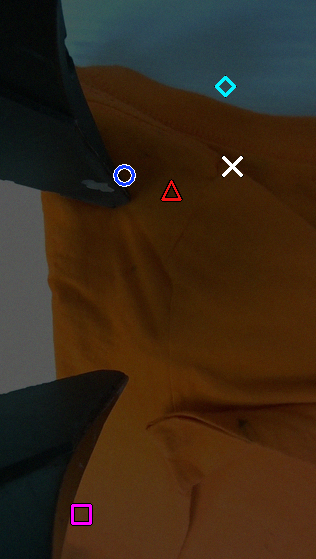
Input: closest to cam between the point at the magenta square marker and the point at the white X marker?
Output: The point at the white X marker.
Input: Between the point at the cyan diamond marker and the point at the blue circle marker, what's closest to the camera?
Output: The point at the cyan diamond marker.
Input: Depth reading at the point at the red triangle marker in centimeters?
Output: 13.4cm.
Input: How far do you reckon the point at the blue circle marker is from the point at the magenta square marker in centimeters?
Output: 32.0cm.
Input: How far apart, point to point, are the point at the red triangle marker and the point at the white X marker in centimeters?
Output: 2.9cm.
